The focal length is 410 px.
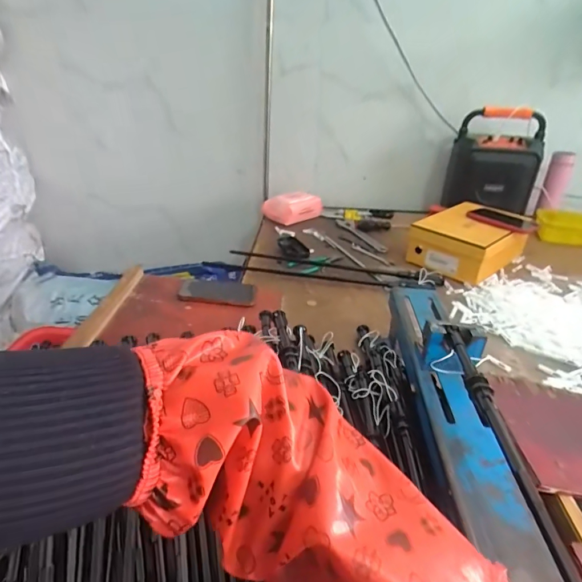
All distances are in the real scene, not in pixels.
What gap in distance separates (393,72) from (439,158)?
1.010 ft

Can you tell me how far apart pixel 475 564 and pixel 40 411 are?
217 millimetres

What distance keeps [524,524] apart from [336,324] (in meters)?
0.471

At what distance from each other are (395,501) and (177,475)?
118 millimetres

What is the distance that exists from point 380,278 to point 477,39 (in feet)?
2.790

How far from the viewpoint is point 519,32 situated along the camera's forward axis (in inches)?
46.99

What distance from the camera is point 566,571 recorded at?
27.1 centimetres

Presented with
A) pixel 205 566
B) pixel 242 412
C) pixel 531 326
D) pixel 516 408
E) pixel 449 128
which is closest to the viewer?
pixel 242 412

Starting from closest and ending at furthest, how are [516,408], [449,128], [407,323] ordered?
1. [516,408]
2. [407,323]
3. [449,128]

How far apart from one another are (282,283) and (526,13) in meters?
1.070

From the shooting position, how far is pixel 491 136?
1.179m

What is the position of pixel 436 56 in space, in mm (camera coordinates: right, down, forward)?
(451, -725, 1261)

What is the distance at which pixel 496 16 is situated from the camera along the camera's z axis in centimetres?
118.1

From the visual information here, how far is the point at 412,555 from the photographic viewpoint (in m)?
0.192

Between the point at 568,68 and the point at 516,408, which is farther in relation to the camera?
the point at 568,68

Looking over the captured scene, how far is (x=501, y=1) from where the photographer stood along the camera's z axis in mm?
1158

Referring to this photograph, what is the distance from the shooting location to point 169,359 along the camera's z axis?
0.705ft

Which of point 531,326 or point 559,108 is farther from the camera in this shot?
point 559,108

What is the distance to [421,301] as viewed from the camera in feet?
2.363

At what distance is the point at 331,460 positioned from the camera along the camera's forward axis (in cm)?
21.7

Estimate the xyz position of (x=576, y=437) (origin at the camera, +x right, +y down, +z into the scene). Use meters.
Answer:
(0.334, 0.171, 0.476)

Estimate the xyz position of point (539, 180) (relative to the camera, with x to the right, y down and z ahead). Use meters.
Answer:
(0.787, -0.350, 1.290)
